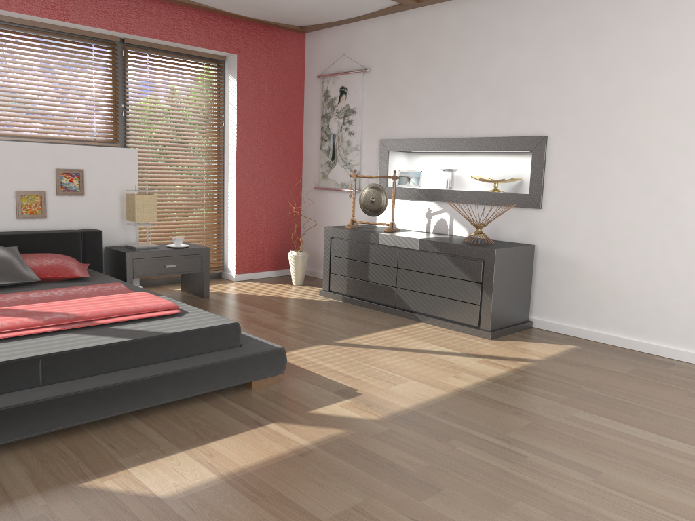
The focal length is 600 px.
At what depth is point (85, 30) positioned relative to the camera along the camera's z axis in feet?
15.5

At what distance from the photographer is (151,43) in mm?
5094

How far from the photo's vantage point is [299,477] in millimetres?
2107

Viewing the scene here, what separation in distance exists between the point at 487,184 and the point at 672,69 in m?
1.60

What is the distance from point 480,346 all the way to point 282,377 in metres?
1.37

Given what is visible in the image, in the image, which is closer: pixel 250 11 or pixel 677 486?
pixel 677 486

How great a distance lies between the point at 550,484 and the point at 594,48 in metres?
2.97

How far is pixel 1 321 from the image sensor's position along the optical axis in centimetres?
264

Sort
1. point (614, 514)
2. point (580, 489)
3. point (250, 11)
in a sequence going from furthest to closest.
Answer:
point (250, 11) → point (580, 489) → point (614, 514)

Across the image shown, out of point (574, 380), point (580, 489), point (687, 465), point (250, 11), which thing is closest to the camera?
point (580, 489)

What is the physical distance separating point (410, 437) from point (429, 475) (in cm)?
32

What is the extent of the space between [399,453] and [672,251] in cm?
238

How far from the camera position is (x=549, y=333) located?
4223 millimetres

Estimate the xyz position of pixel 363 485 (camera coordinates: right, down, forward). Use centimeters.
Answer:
(5, 77, 207)

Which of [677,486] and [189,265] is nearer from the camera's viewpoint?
[677,486]

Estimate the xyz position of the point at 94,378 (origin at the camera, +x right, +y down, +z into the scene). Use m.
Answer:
(-1.04, 0.48, 2.48)

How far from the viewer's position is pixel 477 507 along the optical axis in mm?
1952

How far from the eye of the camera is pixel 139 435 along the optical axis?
7.85 ft

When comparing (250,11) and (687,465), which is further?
(250,11)

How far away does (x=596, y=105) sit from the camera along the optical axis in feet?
13.0

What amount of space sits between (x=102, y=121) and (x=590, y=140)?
12.4 ft

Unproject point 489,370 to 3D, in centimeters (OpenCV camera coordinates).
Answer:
(79, 61, 335)

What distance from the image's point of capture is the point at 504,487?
209cm
